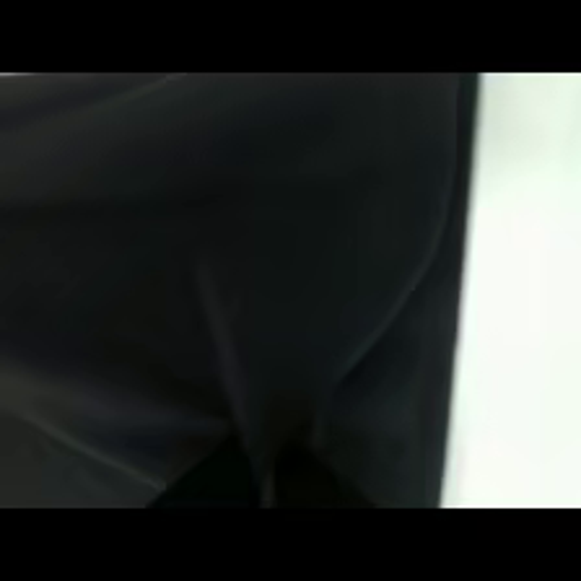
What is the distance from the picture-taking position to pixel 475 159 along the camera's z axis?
0.551 ft

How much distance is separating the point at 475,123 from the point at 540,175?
2.2 cm

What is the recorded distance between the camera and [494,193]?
16.9 cm

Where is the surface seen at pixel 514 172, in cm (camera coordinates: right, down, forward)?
(7.2, -4.1, 16.4)

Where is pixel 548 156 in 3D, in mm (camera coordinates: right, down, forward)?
(79, -44, 159)

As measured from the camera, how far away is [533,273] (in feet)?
0.568

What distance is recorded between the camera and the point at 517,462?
0.664 ft

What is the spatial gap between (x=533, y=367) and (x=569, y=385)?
1.1cm

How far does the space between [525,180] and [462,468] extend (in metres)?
0.105

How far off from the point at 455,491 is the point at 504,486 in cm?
1.8

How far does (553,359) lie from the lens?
0.180 metres

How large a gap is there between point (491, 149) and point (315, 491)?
105 mm

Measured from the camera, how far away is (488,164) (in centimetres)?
16.7

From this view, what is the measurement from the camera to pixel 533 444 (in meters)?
0.196

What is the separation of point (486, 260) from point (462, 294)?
1.3cm

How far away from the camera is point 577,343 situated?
0.575 feet

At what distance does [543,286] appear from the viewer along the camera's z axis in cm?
17.3

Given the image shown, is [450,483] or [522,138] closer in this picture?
[522,138]

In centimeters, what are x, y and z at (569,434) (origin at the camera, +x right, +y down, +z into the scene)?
(10.0, 3.5, 18.9)
